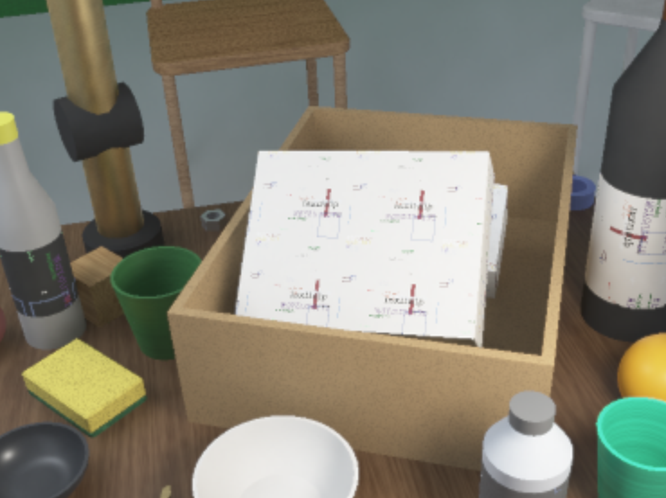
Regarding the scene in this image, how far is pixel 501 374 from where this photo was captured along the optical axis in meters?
0.642

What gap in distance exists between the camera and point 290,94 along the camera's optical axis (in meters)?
2.864

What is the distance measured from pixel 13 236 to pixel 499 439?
18.22 inches

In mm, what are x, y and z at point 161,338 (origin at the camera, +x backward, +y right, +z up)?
(-814, -160, -84)

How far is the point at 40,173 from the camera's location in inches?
97.65

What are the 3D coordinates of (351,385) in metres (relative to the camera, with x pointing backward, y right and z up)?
(-0.687, 0.015, -0.108)

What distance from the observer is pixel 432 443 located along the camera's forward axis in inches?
27.51

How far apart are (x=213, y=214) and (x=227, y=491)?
0.429 m

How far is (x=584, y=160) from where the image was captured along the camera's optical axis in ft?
7.874

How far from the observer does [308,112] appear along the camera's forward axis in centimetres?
100.2

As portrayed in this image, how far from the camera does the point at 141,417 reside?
769mm

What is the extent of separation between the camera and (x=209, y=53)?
1923 mm

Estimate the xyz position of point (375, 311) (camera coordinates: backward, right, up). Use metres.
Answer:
(-0.716, 0.034, -0.052)

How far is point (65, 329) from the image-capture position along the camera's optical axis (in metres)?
0.851
